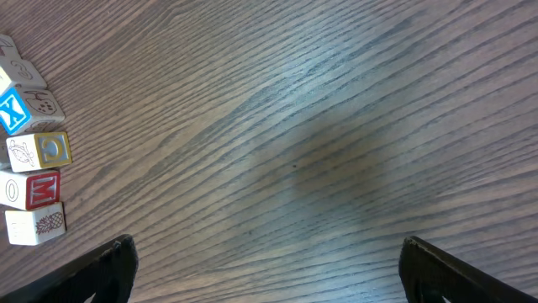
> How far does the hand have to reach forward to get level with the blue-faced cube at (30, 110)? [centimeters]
Estimated 14.0 cm.
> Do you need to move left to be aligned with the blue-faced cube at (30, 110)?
yes
